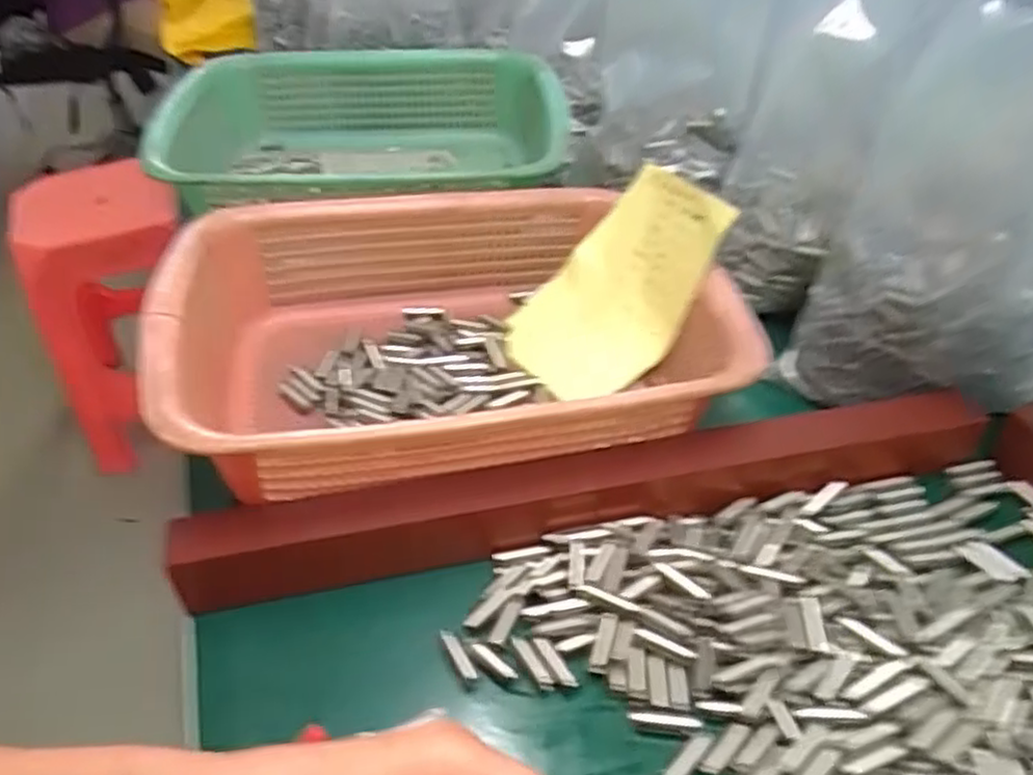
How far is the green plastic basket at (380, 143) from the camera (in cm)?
57.3
